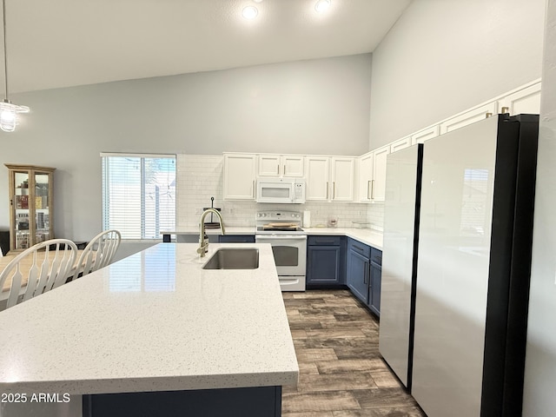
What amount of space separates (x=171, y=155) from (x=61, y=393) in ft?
13.2

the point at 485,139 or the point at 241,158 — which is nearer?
the point at 485,139

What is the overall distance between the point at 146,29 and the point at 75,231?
10.3 feet

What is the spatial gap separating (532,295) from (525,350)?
266 mm

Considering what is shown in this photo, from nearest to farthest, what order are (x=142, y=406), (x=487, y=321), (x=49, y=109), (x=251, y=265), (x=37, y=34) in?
(x=142, y=406), (x=487, y=321), (x=251, y=265), (x=37, y=34), (x=49, y=109)

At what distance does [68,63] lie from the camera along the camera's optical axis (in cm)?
346

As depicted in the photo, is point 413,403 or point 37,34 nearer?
point 413,403

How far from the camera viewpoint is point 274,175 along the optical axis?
4027 millimetres

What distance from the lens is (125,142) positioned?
4160 millimetres

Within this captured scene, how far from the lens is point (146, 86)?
163 inches

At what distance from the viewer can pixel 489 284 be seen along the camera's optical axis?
1.16 metres

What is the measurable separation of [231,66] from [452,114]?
3.19m

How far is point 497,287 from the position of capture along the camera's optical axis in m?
1.16

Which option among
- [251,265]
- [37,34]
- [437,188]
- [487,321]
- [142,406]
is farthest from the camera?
[37,34]

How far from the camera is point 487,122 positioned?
119cm

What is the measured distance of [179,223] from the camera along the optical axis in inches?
168

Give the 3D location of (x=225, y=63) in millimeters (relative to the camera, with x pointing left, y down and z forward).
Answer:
(798, -2195, 4047)

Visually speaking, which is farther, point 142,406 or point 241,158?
point 241,158

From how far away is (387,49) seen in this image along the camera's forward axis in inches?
151

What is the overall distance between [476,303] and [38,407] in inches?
63.4

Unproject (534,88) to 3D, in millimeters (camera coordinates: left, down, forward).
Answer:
(-1385, -649, 1438)

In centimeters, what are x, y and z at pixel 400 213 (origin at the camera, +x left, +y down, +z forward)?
(-87, 3, 189)

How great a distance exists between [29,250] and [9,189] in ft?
10.7
